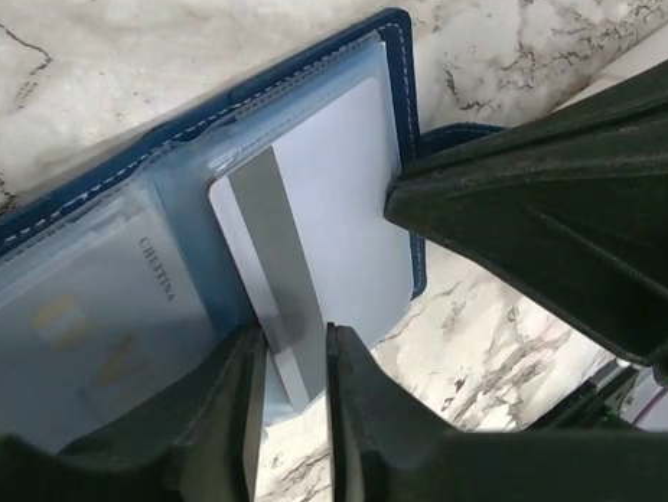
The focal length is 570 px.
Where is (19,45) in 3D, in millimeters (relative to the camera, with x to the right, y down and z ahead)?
(-53, -35, 95)

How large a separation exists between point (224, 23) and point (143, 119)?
2.6cm

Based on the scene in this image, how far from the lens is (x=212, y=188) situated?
0.117m

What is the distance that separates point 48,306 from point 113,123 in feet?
0.124

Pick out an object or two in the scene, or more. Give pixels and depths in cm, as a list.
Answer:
- pale bluish-grey credit card (338, 225): 15.2 cm

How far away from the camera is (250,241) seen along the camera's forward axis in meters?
0.130

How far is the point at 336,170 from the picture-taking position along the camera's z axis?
144 mm

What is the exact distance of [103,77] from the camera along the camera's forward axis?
0.349 feet

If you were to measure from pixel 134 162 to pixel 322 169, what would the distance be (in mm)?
46

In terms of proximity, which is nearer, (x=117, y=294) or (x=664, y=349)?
(x=117, y=294)

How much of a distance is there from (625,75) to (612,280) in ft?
0.438

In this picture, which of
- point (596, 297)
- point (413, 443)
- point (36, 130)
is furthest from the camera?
point (596, 297)

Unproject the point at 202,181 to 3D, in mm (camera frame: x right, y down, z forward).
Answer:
(-27, -14, 117)

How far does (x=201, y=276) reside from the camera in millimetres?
128

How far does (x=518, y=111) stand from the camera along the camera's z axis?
0.216m

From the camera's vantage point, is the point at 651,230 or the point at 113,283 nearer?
the point at 113,283

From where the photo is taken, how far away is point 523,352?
33.4cm

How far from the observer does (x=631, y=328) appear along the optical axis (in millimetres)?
149
